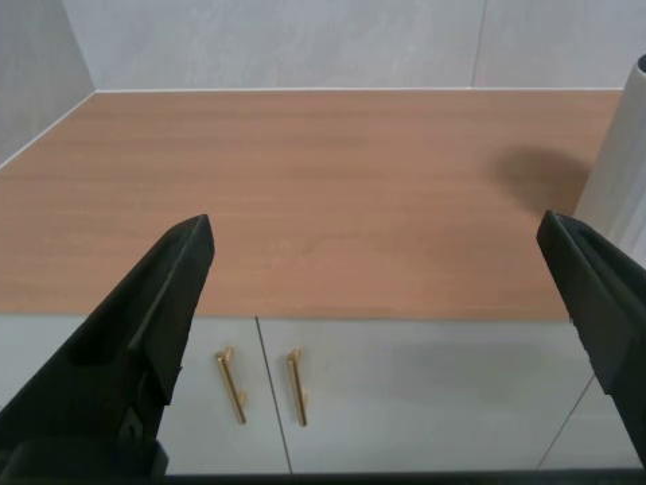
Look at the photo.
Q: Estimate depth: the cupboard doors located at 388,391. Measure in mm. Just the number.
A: 532
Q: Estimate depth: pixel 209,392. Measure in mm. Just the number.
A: 545
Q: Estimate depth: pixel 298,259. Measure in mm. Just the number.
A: 489
